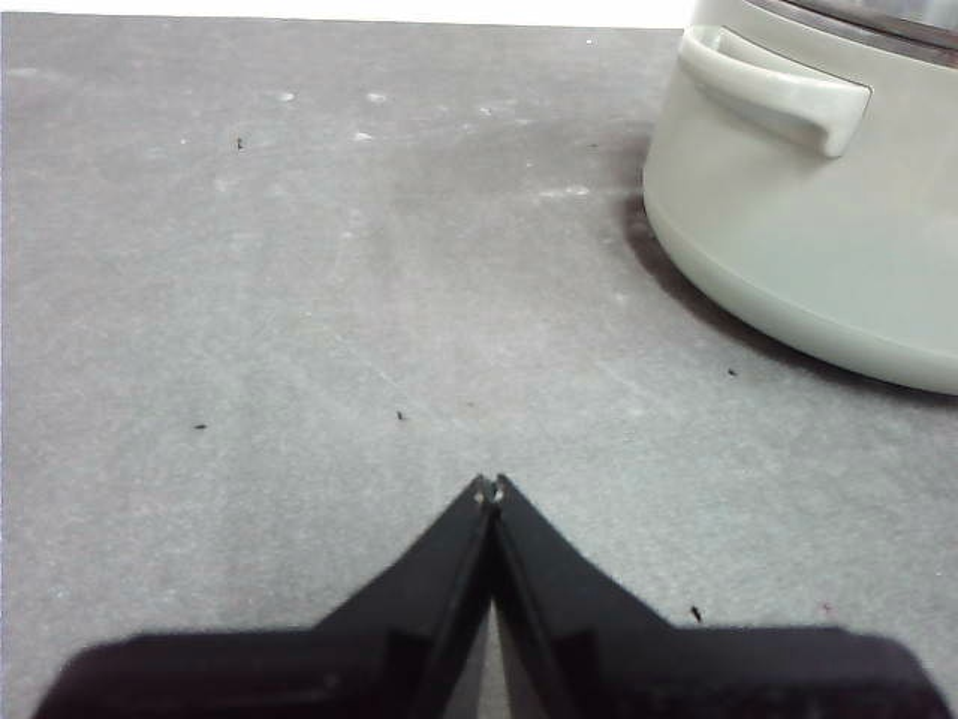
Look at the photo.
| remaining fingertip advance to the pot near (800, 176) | 14.3 cm. |
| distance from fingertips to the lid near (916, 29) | 20.3 cm. |
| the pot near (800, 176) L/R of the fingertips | Right. |
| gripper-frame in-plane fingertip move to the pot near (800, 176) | Right: 11.3 cm / up: 4.7 cm. |
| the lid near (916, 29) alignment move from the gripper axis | Right: 13.4 cm / up: 9.5 cm. |
